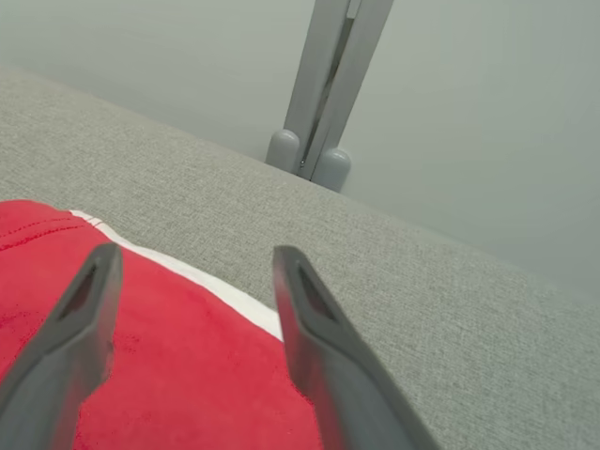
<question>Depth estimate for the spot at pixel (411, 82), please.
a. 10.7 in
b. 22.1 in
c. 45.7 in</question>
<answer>b.</answer>
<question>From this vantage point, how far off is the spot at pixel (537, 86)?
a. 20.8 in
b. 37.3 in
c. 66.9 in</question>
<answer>a.</answer>
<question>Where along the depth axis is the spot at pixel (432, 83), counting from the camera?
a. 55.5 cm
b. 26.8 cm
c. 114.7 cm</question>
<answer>a.</answer>
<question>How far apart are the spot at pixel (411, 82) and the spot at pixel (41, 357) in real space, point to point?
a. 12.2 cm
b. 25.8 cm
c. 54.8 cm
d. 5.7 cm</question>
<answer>c.</answer>
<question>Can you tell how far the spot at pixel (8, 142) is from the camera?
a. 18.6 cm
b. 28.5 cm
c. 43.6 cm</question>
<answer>b.</answer>
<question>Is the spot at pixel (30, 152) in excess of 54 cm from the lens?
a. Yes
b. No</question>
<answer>b.</answer>
